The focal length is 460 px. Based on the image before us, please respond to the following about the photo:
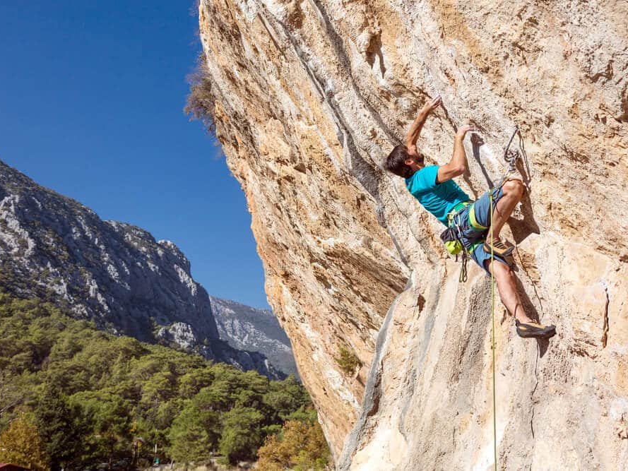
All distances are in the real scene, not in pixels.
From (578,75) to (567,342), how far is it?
1909 mm

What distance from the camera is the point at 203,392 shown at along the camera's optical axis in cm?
4523

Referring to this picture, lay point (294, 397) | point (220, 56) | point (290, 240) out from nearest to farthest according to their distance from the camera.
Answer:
1. point (220, 56)
2. point (290, 240)
3. point (294, 397)

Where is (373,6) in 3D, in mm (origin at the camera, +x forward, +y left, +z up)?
(4210, -549, 2125)

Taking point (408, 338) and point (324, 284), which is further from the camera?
point (324, 284)

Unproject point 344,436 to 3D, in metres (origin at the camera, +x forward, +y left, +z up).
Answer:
(11.70, -0.78, -5.16)

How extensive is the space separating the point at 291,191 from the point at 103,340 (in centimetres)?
5939

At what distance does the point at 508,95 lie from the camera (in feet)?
11.2

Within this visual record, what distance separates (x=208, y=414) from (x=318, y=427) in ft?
40.3

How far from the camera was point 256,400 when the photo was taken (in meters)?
48.2

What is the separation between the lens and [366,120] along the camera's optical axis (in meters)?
5.13

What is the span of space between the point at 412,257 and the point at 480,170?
2195 mm

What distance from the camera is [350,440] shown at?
19.8 feet

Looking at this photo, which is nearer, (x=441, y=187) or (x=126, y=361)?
(x=441, y=187)

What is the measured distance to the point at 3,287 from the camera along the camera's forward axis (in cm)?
6960

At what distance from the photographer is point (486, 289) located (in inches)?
180

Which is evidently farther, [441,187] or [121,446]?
[121,446]

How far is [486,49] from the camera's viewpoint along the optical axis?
132 inches

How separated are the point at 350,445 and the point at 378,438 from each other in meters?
0.43

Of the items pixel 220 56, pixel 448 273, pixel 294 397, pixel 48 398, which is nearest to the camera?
pixel 448 273

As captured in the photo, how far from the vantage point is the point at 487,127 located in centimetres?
371

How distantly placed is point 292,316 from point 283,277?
113cm

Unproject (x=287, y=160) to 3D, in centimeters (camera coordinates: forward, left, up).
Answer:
(789, 46, 130)
